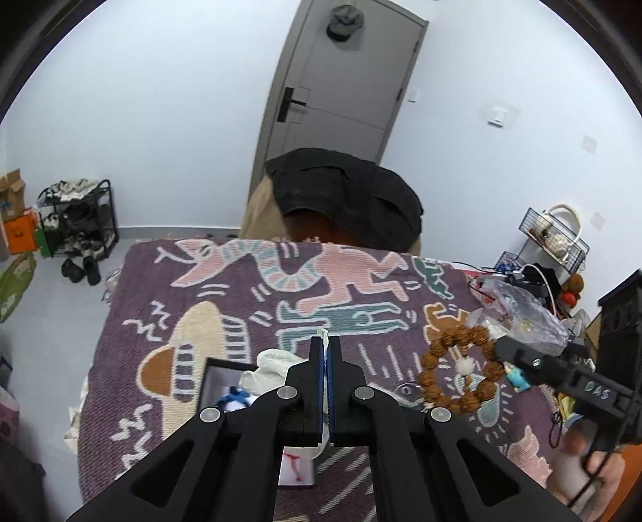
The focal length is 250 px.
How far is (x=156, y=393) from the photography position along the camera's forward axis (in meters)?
0.205

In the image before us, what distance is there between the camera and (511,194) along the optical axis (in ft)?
2.548

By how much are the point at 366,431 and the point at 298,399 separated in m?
0.026

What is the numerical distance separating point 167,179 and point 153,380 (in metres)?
1.544

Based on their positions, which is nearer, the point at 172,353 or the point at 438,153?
the point at 172,353

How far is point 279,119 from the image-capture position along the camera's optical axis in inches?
50.02

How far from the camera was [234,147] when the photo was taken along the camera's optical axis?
1316 millimetres

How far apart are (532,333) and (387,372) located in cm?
37.1

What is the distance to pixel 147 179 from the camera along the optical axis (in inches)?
47.72

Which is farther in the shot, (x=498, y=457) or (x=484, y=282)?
(x=484, y=282)

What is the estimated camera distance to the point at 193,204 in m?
1.461

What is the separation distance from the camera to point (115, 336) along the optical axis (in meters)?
0.226

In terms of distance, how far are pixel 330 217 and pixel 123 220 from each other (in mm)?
1620

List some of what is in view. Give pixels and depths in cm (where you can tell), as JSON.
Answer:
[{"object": "white pouch", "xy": [273, 370]}, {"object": "patterned blanket", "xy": [241, 289], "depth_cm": 37.0}, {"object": "open box", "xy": [219, 386], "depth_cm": 22.8}]

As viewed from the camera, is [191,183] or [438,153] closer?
[438,153]

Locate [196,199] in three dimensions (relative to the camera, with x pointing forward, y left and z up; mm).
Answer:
(1446, 857, 538)

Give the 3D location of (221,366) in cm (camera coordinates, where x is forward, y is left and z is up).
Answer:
(21.7, 9.9, -8.5)

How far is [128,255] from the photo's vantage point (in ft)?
1.052
